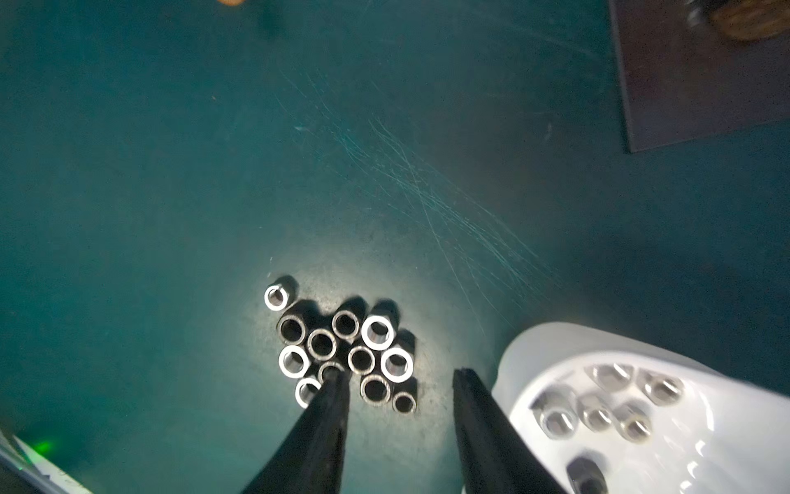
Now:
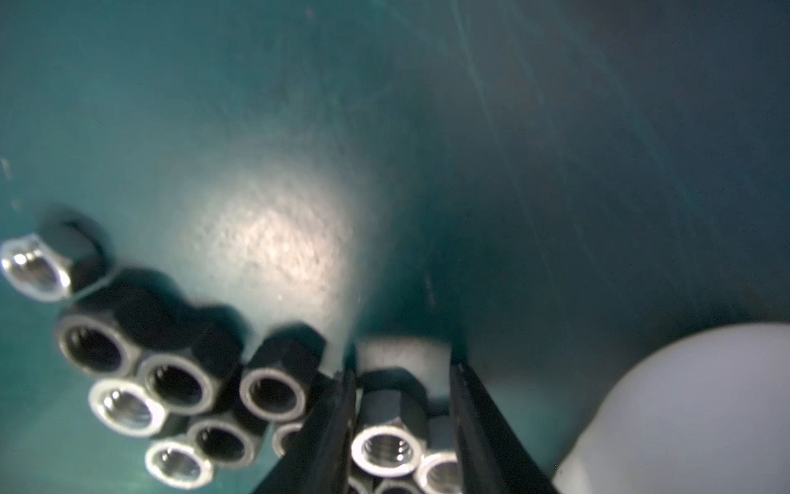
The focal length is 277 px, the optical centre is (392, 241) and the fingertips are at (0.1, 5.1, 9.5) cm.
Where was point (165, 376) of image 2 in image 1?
[317, 340]
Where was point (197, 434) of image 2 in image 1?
[322, 370]
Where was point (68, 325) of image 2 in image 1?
[284, 319]
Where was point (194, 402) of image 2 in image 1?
[328, 352]
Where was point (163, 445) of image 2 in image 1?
[304, 380]
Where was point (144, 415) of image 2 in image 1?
[300, 364]
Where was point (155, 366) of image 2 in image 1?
[314, 335]
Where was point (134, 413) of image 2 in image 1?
[295, 367]
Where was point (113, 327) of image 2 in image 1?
[301, 319]
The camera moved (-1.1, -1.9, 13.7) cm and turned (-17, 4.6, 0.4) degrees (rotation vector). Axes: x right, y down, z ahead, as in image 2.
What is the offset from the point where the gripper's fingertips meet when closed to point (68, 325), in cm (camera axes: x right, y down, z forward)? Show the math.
In image 1: (284, 319)
Lens distortion: small
Without the rotation = (284, 319) rotated by (17, -4.6, -0.4) degrees = (262, 237)
Shift in x = 262 - 68 = 194 px
Pixels from centre = 262 - 392 = -130 px
Depth = (focal length * move right - pixels from centre * move ahead) / shift = (277 * (-1.1) - (-130) * 13.7) / 194 = (-304.7 - (-1781)) / 194 = 1476.3 / 194 = 7.6 cm
Right of the camera = (x - centre x) * depth / focal length = (68 - 392) * 7.6 / 277 = -8.9 cm
Down from the camera = (y - centre y) * depth / focal length = (325 - 241) * 7.6 / 277 = 2.3 cm
Offset = (right, down, depth) - fingertips = (-8.9, 2.3, 7.6) - (0.1, 5.1, 9.5) = (-9.0, -2.8, -1.9) cm
Between the fingers? no
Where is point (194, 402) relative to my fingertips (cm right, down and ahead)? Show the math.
In image 1: (328, 352)
Lens distortion: small, but non-square pixels can throw off triangulation
Depth: about 8.4 cm
Right of the camera: about -6.0 cm
Down from the camera: about 4.6 cm
Offset = (right, down, depth) - fingertips = (-6.0, 4.6, 8.4) - (0.1, 5.1, 9.5) = (-6.1, -0.5, -1.1) cm
Between the fingers? no
